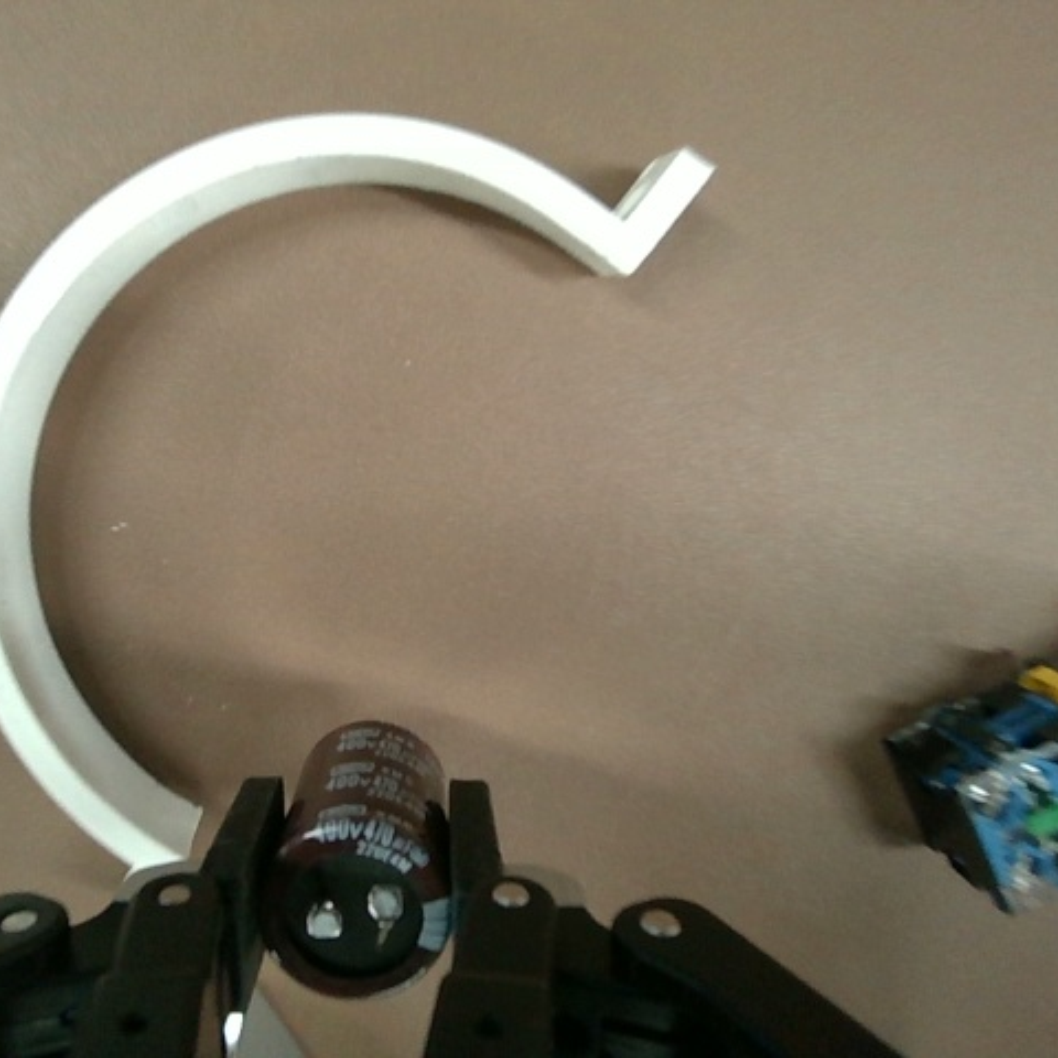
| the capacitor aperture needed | 27 mm |
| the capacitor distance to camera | 129 mm |
